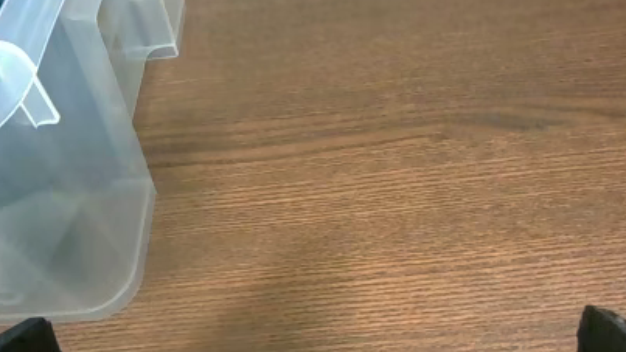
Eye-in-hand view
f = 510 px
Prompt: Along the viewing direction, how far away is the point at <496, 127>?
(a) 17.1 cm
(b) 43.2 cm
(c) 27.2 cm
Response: (c) 27.2 cm

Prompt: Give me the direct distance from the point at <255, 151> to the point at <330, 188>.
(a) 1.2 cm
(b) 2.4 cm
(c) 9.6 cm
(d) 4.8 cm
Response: (d) 4.8 cm

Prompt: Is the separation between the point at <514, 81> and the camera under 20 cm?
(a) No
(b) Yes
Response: (a) No

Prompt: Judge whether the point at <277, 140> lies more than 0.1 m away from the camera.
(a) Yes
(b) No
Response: (a) Yes

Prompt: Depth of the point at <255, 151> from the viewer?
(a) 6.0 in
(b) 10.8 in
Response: (b) 10.8 in

